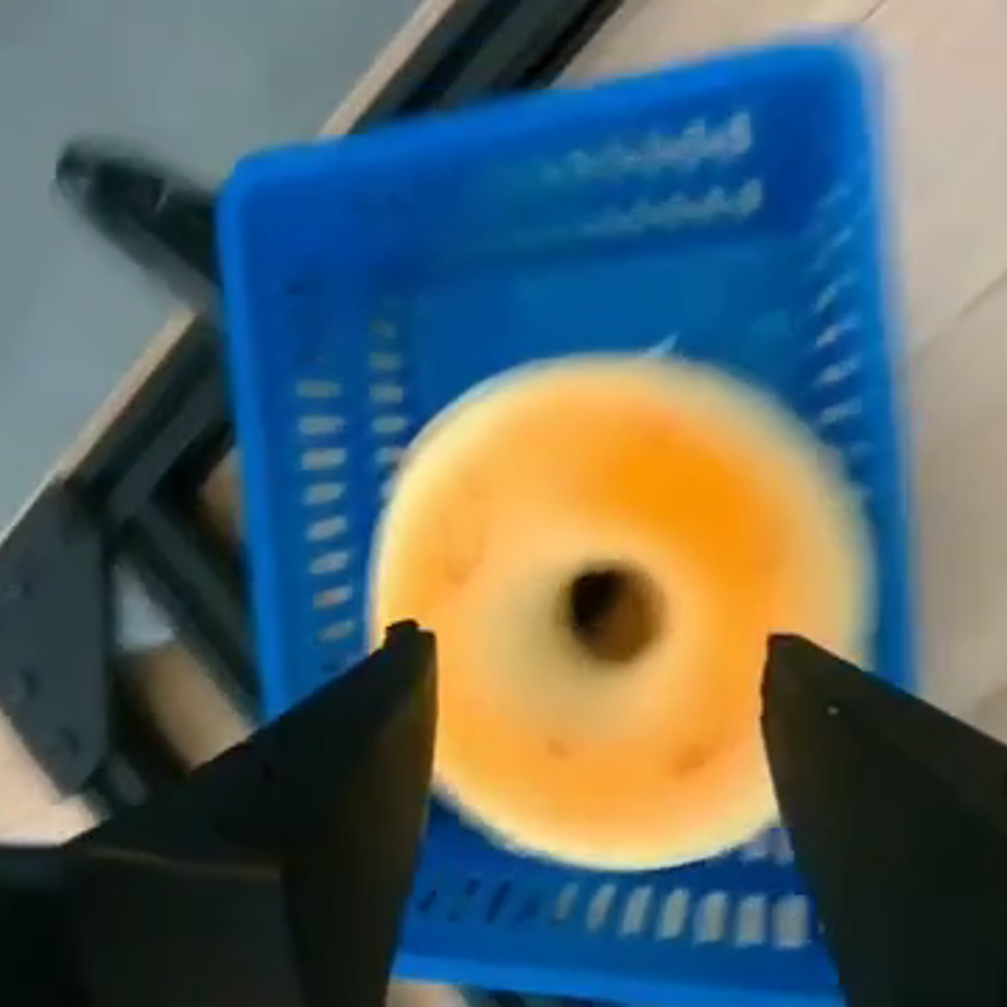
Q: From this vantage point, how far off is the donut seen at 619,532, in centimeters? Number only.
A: 14.0
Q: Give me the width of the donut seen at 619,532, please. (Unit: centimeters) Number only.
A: 8.0
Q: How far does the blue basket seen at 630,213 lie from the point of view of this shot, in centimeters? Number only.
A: 18.1
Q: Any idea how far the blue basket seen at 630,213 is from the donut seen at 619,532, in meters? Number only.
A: 0.075
